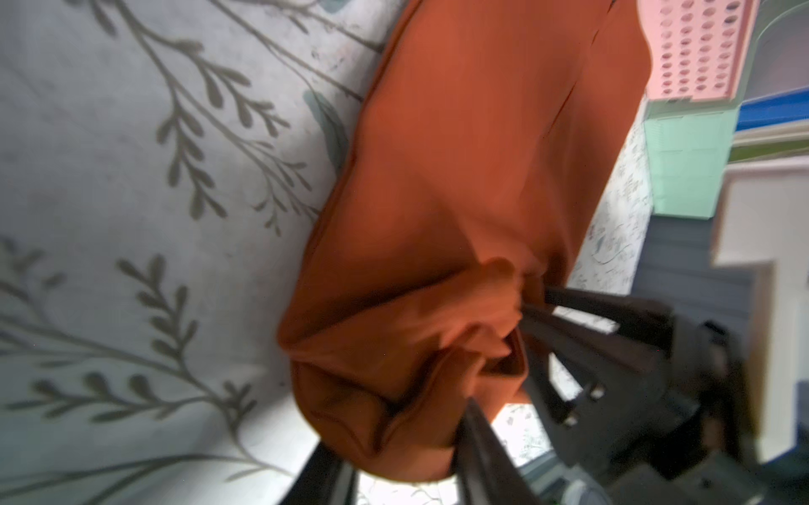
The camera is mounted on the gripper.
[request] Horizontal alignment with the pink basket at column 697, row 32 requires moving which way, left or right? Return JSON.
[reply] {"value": "right"}
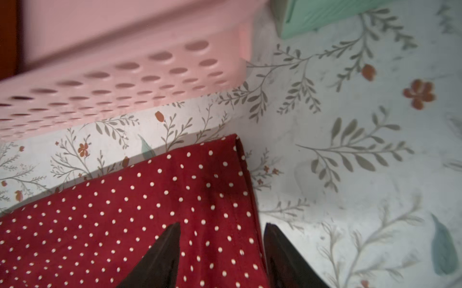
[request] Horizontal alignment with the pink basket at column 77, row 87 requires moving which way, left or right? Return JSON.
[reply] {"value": "left"}
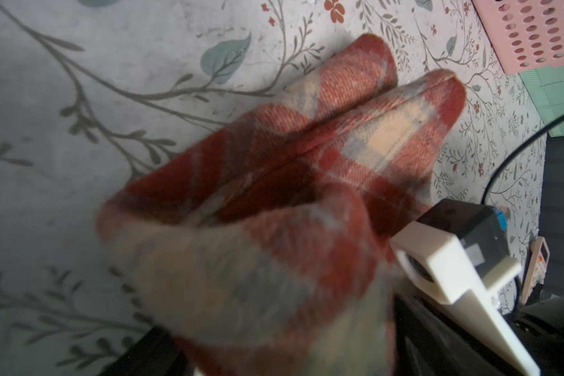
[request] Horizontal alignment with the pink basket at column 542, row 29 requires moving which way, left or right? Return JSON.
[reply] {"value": "right"}
